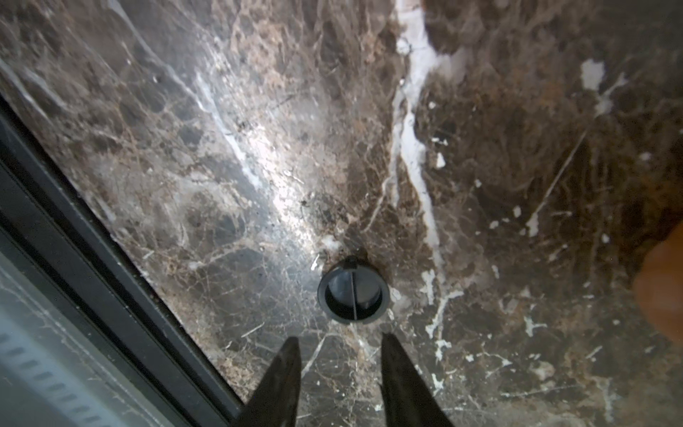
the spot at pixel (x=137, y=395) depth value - 16.1 centimeters.
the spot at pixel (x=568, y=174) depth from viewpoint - 9.9 centimeters.
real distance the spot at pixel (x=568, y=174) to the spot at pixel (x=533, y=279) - 4.9 centimeters.
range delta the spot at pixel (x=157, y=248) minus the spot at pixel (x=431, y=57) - 3.7 centimeters.
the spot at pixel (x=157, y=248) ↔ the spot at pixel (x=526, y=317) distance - 19.6 centimeters.
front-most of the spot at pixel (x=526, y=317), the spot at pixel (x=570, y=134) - The spot at pixel (x=570, y=134).
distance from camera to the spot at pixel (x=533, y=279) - 11.8 centimeters.
